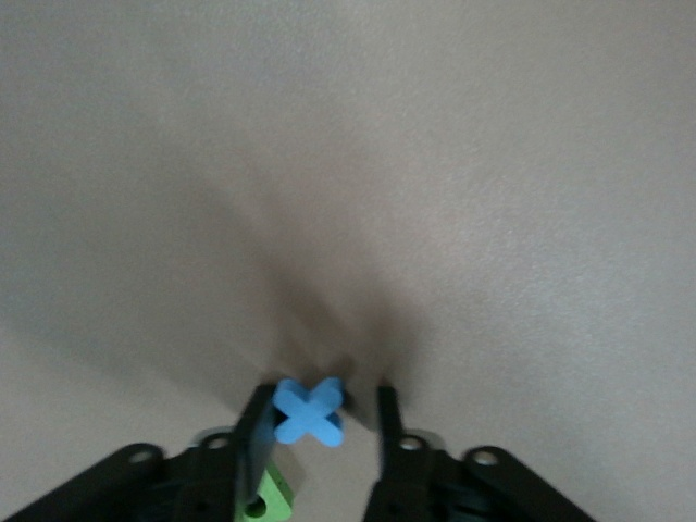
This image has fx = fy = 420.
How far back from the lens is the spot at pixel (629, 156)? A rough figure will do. ~0.13 m
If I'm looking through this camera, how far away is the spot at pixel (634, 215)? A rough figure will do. ~0.14 m
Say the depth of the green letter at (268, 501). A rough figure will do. ~0.16 m
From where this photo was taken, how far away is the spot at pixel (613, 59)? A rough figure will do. ~0.13 m
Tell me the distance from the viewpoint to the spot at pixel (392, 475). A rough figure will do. ~0.10 m
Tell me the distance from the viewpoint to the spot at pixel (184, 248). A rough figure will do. ~0.14 m
